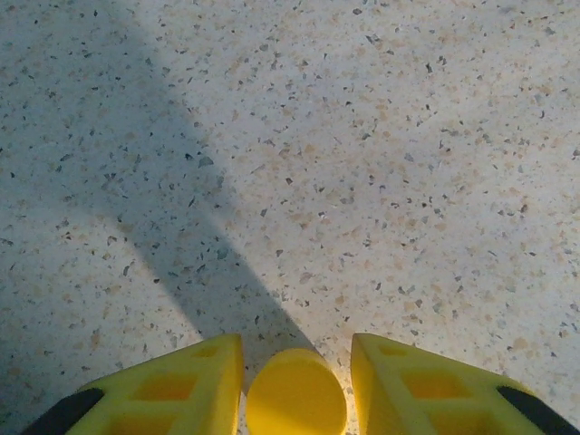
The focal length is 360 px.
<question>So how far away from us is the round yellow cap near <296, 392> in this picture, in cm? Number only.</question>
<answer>8.5</answer>
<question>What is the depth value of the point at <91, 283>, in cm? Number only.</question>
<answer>12.1</answer>
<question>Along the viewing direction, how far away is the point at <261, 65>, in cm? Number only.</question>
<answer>14.3</answer>
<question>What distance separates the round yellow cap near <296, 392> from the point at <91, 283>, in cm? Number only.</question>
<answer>8.2</answer>
